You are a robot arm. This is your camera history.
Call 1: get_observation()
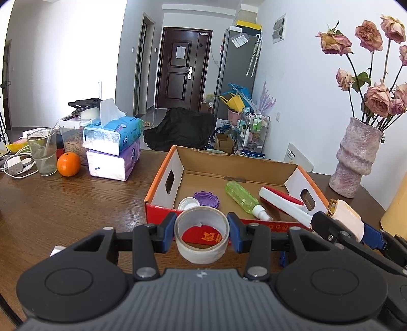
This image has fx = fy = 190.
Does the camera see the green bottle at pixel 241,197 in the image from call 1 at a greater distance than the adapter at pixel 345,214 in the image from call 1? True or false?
true
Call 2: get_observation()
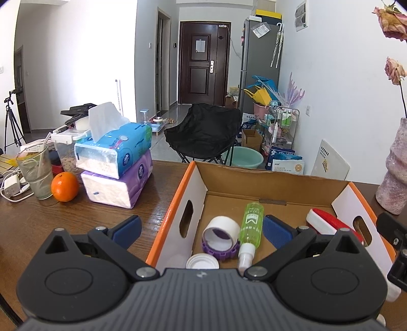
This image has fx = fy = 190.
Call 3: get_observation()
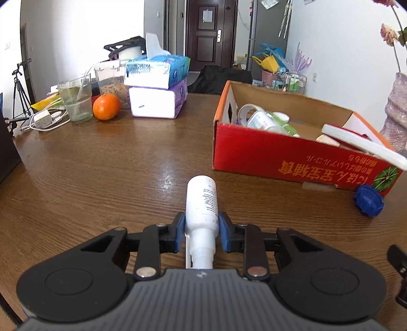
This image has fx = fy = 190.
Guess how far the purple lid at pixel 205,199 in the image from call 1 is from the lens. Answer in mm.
363
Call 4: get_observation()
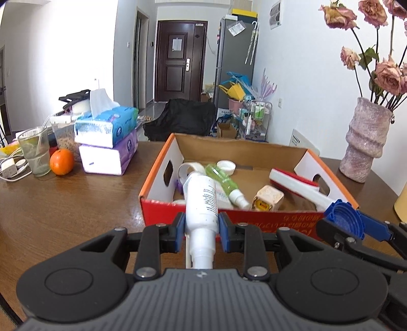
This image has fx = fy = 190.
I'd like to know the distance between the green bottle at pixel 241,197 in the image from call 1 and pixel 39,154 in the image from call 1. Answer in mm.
490
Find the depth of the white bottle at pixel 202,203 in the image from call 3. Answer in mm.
141
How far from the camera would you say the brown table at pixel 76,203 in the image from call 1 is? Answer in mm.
314
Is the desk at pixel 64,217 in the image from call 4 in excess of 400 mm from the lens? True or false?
false
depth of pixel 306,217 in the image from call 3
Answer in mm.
195
